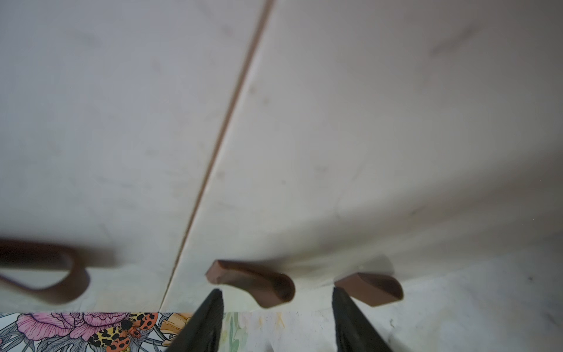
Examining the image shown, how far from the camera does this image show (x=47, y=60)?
34 millimetres

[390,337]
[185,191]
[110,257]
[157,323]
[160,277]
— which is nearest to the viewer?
[185,191]

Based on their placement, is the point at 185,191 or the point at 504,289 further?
the point at 504,289

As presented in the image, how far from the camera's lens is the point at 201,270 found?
0.105m

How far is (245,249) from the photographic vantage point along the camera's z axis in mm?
90

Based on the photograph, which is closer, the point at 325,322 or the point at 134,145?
the point at 134,145

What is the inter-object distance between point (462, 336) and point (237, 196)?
0.149m

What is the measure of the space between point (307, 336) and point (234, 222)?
21.2 centimetres

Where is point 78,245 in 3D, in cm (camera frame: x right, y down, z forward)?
(-7.4, 2.2, 7.4)

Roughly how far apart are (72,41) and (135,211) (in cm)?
4.0

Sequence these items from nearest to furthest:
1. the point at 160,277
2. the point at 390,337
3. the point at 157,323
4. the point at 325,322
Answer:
the point at 160,277
the point at 390,337
the point at 325,322
the point at 157,323

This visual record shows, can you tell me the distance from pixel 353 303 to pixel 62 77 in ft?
0.341

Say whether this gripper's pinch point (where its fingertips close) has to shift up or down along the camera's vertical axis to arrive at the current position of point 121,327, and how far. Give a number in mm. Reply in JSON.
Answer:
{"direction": "down", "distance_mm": 298}

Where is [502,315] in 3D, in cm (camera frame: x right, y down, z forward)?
(11.4, 6.2, 9.9)

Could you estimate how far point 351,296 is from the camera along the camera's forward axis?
0.134 m

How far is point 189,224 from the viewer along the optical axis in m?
0.069

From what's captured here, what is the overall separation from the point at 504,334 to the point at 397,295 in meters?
0.046

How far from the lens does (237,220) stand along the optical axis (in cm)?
6.9

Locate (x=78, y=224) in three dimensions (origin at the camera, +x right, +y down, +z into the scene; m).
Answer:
(-0.062, 0.012, 0.061)

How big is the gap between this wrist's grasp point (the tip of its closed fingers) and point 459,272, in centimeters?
11.1

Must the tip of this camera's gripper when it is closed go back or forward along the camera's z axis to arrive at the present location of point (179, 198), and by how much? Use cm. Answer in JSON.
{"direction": "back", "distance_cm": 3.9}

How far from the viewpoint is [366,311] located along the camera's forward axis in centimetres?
16.3

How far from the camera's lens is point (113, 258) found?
0.088m

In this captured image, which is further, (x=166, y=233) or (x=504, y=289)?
(x=504, y=289)

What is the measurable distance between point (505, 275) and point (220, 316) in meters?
0.144

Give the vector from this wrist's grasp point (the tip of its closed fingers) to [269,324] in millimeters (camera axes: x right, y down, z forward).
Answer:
(-12, 143, 197)

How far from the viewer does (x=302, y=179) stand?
0.052 meters
